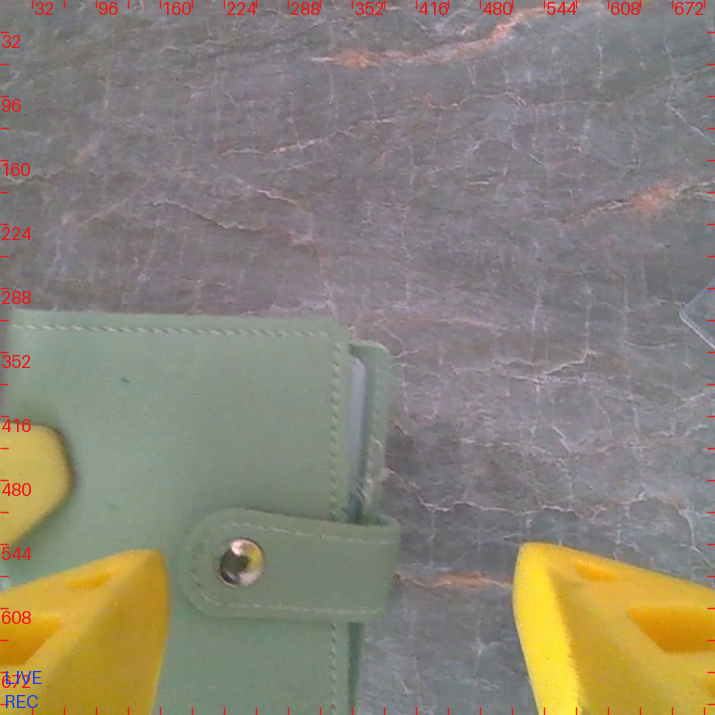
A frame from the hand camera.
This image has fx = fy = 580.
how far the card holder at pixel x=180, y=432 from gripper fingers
4 cm.

